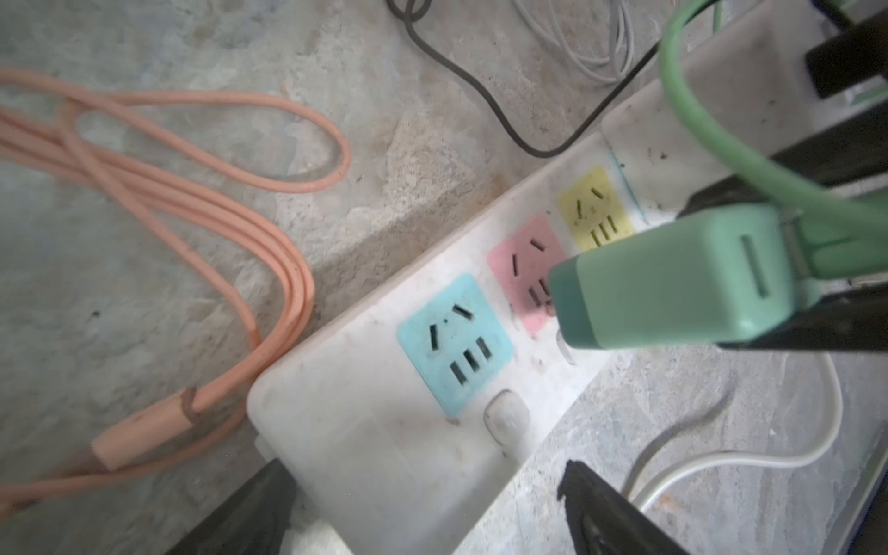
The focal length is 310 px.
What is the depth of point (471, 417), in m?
0.10
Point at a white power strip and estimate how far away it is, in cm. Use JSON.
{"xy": [402, 472], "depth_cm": 9.2}
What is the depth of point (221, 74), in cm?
11.4
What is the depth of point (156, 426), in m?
0.09
